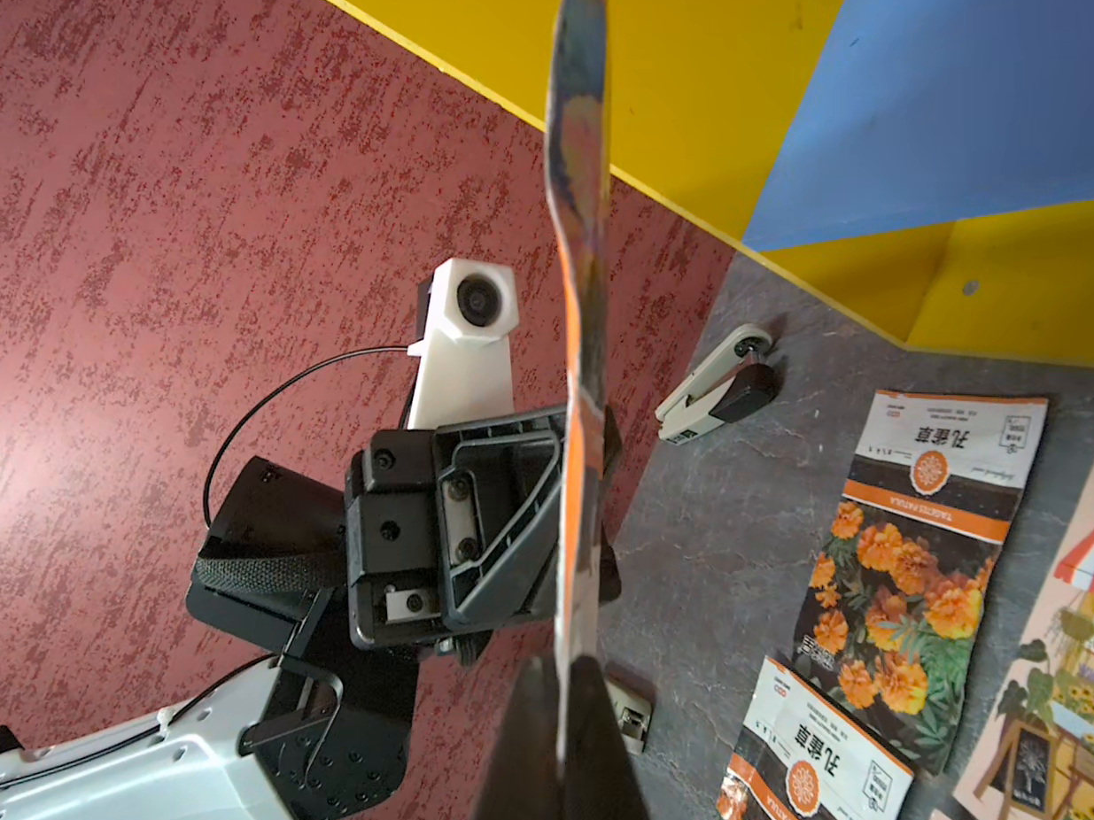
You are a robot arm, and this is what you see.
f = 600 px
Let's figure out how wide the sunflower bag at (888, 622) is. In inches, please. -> ~3.8 inches
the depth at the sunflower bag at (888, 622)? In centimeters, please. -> ~32.1 centimeters
